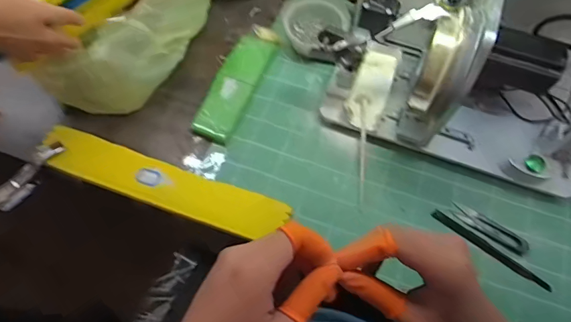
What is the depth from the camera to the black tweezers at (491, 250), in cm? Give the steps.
Opposite edges: (433, 211), (552, 291)
Physical size across the view ~ 17.9 cm
Size in pixels = sqrt((552 - 433)**2 + (291 - 211)**2) = 143 px
Focal length ~ 410 px
Distance = focal length * physical size / size in pixels = 410 * 17.9 / 143 = 51.3 cm
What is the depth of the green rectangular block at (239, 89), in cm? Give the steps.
Opposite edges: (259, 38), (206, 137)
Physical size across the view ~ 17.0 cm
Size in pixels = sqrt((259 - 206)**2 + (137 - 38)**2) = 112 px
Distance = focal length * physical size / size in pixels = 410 * 17.0 / 112 = 62.2 cm
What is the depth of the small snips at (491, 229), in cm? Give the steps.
Opposite edges: (453, 204), (529, 249)
Physical size across the view ~ 11.3 cm
Size in pixels = sqrt((529 - 453)**2 + (249 - 204)**2) = 88 px
Distance = focal length * physical size / size in pixels = 410 * 11.3 / 88 = 52.6 cm
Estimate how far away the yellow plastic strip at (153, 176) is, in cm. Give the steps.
Opposite edges: (44, 142), (279, 225)
Physical size across the view ~ 32.7 cm
Size in pixels = sqrt((279 - 44)**2 + (225 - 142)**2) = 249 px
Distance = focal length * physical size / size in pixels = 410 * 32.7 / 249 = 53.8 cm
